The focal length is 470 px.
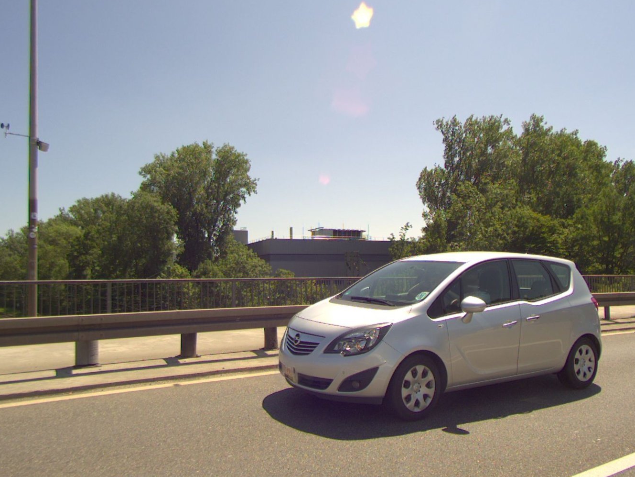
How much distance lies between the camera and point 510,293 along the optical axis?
18.2ft

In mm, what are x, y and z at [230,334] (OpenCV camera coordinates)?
(-1538, 1636, 8219)

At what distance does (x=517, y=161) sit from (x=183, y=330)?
245 ft

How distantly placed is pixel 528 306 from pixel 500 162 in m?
71.6

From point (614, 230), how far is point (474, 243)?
13.1 metres

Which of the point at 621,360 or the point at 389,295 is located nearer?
the point at 389,295

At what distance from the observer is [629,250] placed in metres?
47.8

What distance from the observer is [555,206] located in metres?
63.1

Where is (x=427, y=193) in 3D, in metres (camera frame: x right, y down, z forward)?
(17.81, -6.90, 77.33)

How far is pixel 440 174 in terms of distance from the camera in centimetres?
8127

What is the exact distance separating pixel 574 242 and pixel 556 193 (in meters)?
14.9

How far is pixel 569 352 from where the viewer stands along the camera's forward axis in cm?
585

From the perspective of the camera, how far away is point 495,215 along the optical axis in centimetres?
5603

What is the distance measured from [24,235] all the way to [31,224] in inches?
9.7

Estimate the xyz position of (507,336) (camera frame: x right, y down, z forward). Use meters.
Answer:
(2.04, 1.01, 5.11)

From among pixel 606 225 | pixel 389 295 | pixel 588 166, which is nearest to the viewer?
pixel 389 295

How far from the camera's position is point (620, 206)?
161 feet

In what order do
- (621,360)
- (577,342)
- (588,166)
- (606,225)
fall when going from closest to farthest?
(577,342) → (621,360) → (606,225) → (588,166)

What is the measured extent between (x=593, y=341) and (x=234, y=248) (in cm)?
6007

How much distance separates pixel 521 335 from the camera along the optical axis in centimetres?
513

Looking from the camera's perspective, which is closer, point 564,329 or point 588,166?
point 564,329

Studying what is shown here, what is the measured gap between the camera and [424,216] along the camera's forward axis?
51608 mm

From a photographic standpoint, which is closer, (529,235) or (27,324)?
(27,324)
